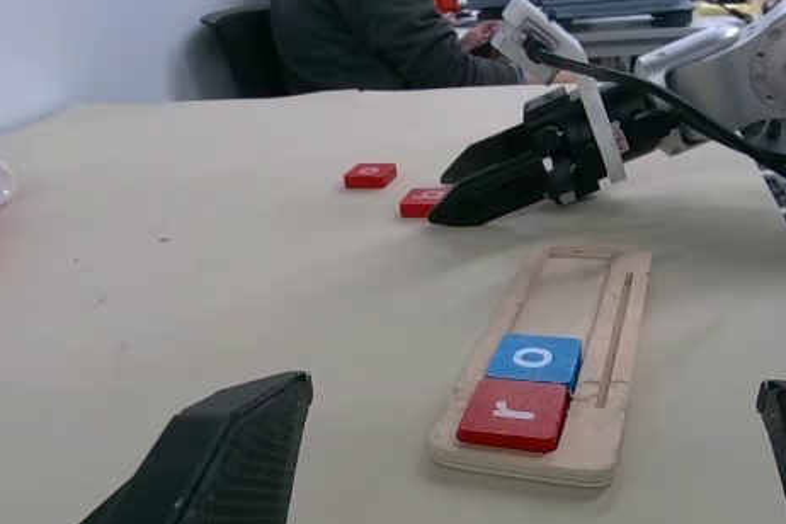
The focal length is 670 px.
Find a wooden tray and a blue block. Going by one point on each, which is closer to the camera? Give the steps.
Wooden tray: pixel (584, 293), depth ≈ 29.1 cm
Blue block: pixel (528, 358), depth ≈ 23.9 cm
Compare the depths: 23.9 < 29.1
Closer to the camera: blue block
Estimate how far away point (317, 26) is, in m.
0.958
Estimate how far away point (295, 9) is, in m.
0.957
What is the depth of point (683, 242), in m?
0.344
